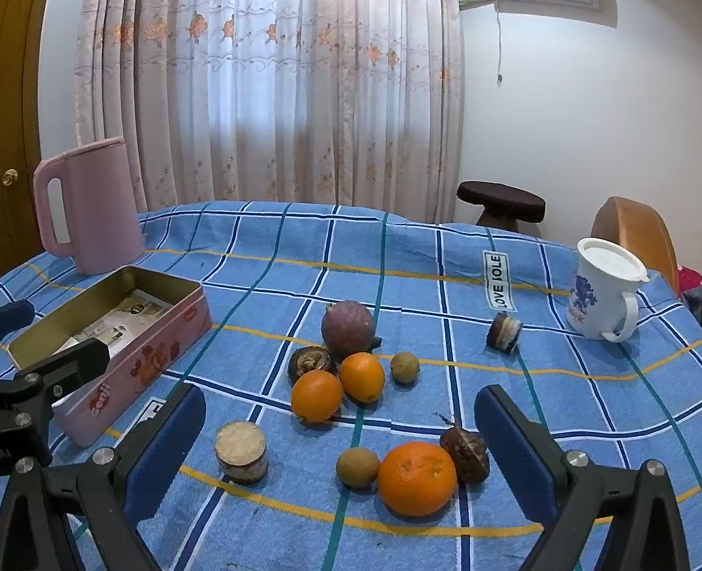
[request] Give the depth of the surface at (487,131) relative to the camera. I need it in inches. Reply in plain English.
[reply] Looking through the camera, the surface at (487,131) is about 85.6 in away.
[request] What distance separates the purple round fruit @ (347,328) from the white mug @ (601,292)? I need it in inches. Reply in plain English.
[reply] The distance of the purple round fruit @ (347,328) from the white mug @ (601,292) is about 11.2 in.
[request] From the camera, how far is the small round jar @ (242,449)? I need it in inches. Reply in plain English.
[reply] The distance from the camera to the small round jar @ (242,449) is 6.8 in.
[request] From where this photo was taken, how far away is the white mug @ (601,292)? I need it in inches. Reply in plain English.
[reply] In this image, the depth of the white mug @ (601,292) is roughly 11.3 in.
